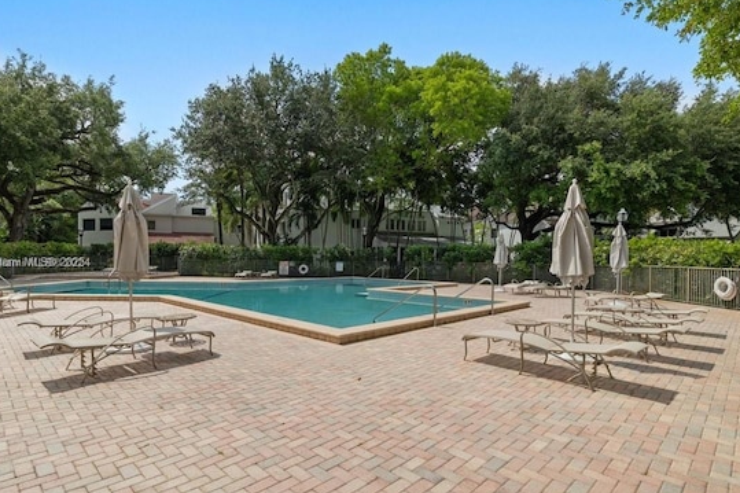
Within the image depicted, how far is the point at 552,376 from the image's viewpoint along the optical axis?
594cm

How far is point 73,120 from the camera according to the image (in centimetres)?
2567

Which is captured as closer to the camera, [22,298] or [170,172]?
[22,298]

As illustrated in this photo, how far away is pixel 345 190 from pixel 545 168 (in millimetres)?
12826

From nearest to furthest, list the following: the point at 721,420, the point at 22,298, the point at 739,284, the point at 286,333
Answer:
the point at 721,420 < the point at 286,333 < the point at 22,298 < the point at 739,284

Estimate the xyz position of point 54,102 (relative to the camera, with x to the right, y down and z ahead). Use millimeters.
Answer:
(-18420, -8387, 24898)

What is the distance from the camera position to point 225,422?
4088 millimetres

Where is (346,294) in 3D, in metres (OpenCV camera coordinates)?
(-1.10, 2.23, 19.91)

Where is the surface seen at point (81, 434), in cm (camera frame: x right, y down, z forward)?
(-259, 169, 372)

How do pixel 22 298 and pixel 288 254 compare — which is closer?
pixel 22 298

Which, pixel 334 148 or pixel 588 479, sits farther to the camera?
pixel 334 148

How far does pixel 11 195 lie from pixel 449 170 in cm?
2852

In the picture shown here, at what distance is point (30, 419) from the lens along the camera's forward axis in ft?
13.2

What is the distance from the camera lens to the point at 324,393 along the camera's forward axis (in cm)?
502

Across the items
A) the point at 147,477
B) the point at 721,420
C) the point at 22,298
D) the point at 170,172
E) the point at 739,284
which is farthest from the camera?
the point at 170,172

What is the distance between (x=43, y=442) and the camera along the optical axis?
3.54 metres

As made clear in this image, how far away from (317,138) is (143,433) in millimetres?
23539

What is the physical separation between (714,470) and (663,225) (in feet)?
104

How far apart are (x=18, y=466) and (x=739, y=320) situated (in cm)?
1428

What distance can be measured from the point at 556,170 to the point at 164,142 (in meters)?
25.8

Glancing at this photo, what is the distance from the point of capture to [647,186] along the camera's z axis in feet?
68.2

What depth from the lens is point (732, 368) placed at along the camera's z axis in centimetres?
646

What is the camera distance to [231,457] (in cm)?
336
